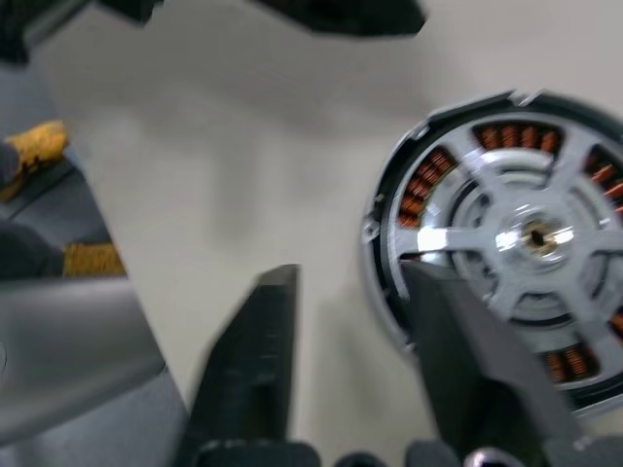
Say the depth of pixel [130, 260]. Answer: I'd say 14.8 centimeters.
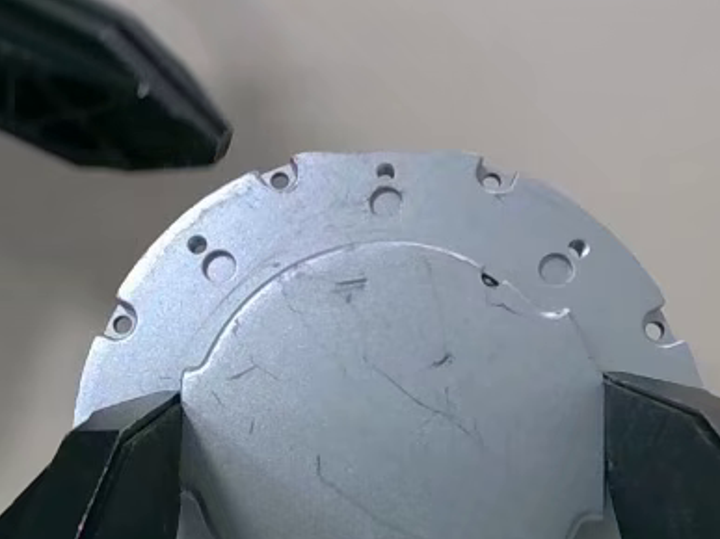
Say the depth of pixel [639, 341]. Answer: I'd say 10.3 centimeters.
